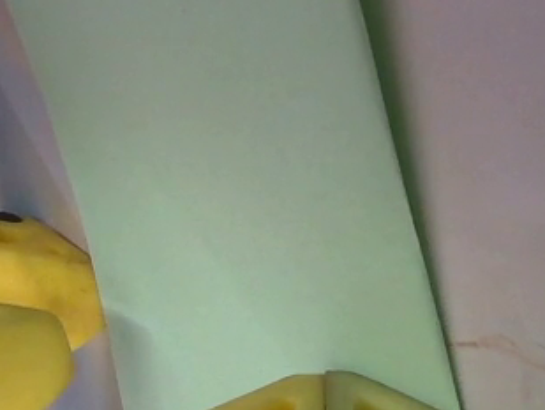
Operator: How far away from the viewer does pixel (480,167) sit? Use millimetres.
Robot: 64 millimetres.
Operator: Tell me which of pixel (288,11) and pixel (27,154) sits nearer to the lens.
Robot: Pixel (288,11).
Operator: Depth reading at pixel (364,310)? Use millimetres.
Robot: 83 millimetres.
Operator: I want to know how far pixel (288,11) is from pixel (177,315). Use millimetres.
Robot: 68 millimetres.
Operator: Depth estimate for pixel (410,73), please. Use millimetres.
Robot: 67 millimetres.
